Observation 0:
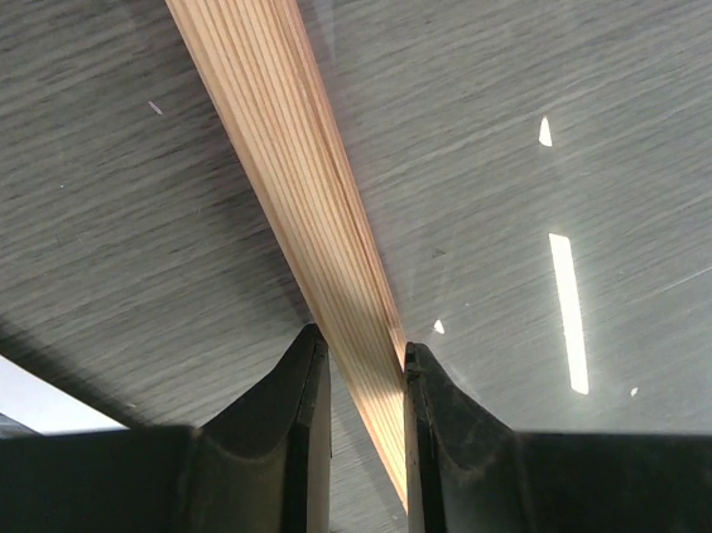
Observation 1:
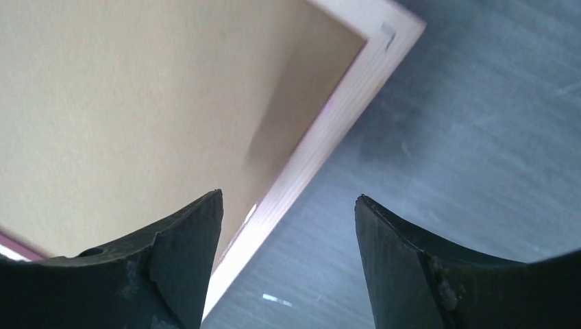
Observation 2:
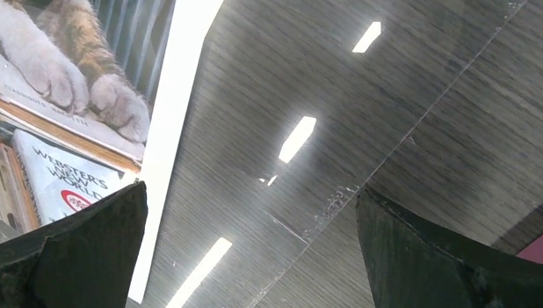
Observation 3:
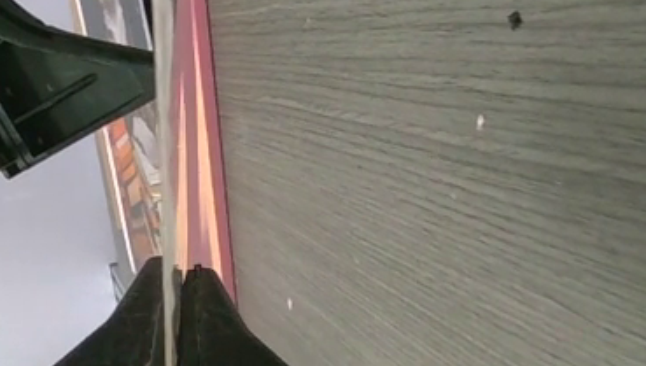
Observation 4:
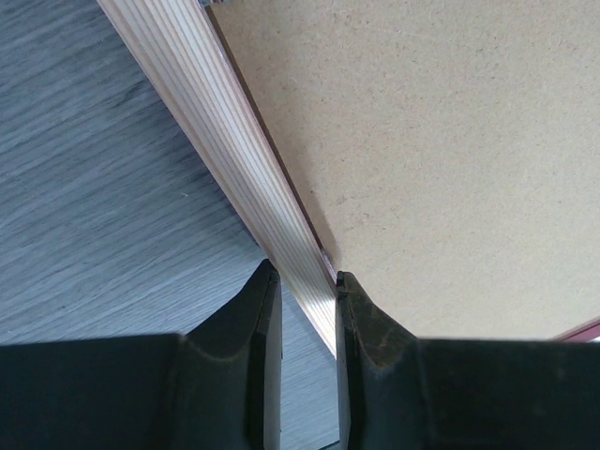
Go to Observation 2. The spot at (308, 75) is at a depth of 145mm.
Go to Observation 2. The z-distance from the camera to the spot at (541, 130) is 125mm.
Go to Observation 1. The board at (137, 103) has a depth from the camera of 184mm.
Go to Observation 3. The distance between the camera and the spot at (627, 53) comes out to 140mm.
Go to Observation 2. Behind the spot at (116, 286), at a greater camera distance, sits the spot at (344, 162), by 33mm.
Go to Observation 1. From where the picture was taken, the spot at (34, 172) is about 234mm away.
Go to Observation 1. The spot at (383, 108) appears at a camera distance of 152mm.
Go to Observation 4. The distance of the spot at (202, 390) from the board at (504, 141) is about 141mm.
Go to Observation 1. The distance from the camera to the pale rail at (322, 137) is 167mm.
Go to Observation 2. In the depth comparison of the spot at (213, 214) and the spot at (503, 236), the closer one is the spot at (503, 236).
